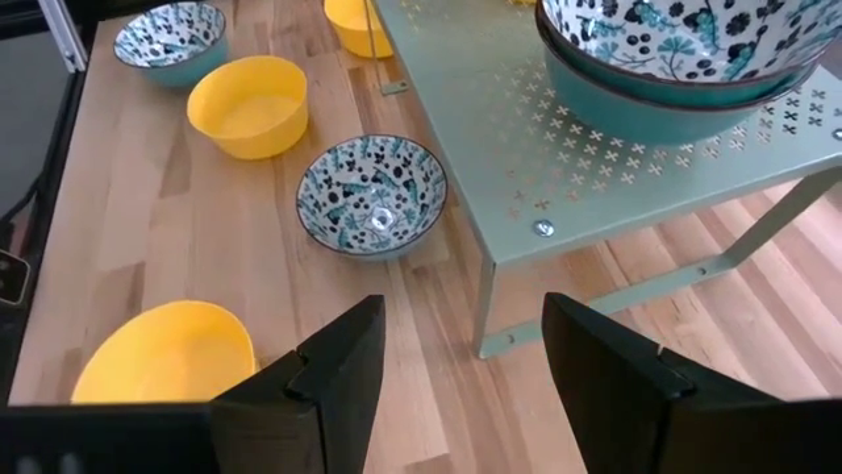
Q: How far should the jaws open to grab the yellow bowl @ column 246, row 103?
A: 4.7 inches.
Q: Any idea how far the white blue-green-patterned ceramic mini bowl @ column 171, row 44 is from the patterned bowl @ column 686, row 45?
A: 21.8 inches.
